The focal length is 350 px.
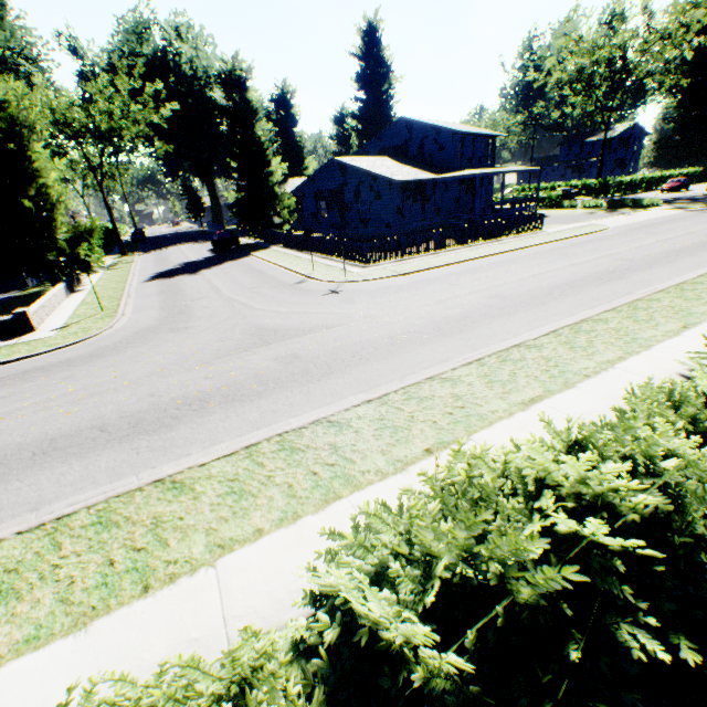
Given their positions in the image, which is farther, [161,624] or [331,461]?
[331,461]

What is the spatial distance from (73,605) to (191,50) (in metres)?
70.0

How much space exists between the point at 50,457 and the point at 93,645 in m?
4.37

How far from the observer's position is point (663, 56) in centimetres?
4156

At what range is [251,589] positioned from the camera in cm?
383

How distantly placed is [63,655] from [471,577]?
3950mm

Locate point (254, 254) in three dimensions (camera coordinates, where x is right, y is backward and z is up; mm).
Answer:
(-8058, -28812, 8058)

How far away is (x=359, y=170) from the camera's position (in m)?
28.5

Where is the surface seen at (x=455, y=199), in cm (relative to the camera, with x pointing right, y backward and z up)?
(1017, -3519, 1534)

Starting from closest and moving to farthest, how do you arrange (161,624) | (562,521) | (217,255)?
(562,521)
(161,624)
(217,255)

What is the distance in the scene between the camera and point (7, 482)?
598 cm

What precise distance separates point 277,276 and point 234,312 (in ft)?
21.4

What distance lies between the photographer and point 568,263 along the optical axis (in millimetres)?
16344

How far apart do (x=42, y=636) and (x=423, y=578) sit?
3.94 metres

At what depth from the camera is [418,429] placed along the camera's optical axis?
607cm

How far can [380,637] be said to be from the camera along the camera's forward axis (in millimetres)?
2369

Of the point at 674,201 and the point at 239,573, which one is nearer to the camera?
the point at 239,573

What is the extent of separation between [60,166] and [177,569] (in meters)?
25.2

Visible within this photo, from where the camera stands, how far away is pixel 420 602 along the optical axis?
2.61m

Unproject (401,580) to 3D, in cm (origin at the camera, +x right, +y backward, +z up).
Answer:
(36, -265, -170)

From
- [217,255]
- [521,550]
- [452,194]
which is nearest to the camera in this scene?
[521,550]

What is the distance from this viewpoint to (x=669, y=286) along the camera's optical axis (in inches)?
460

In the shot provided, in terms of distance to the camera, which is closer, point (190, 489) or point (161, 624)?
point (161, 624)
